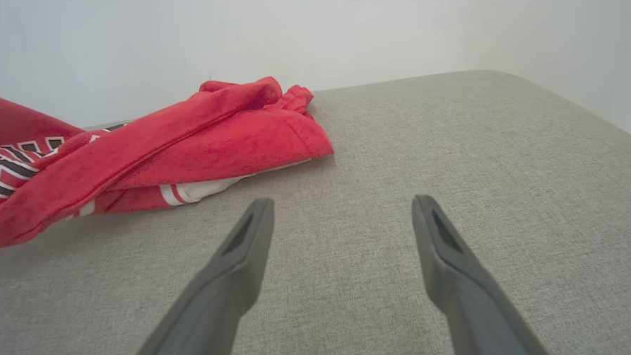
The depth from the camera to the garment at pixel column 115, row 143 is 259 mm.
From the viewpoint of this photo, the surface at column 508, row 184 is 254 mm away.
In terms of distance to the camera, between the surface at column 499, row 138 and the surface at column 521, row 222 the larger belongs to the surface at column 499, row 138.
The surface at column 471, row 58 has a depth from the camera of 667 mm.
